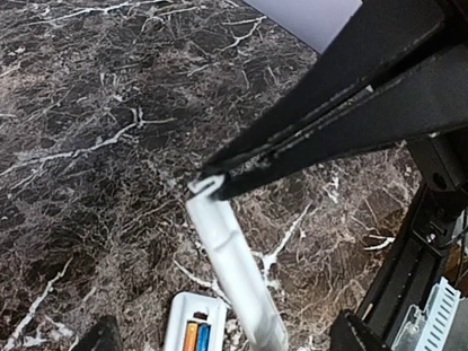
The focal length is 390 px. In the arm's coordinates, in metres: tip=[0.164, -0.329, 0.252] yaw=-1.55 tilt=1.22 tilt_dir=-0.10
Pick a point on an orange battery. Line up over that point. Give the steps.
Orange battery: at (190, 340)
Where the gripper would land: (228, 333)
Gap right in the image ≈ 0.041 m (as if seen from straight overhead; perspective puts the point's pixel left of the landing spot)
Gap up in the image ≈ 0.052 m
Image right, in the arm's axes = (cos(yaw), sin(yaw)) = (cos(-1.55), sin(-1.55)) = (0.021, -1.000)
Image up, in the arm's axes = (-sin(yaw), cos(yaw)) = (1.000, 0.021)
Move = gap right · image right + gap up · image up = 0.041 · (0.021, -1.000) + 0.052 · (1.000, 0.021) = (0.053, -0.040) m
Target = tip + move = (0.164, -0.329) + (0.053, -0.040) = (0.217, -0.369) m
Distance to move = √(0.053² + (-0.040)²) = 0.066 m
Lined up before moving (within 0.02 m)? 0.066 ≥ 0.02, so no
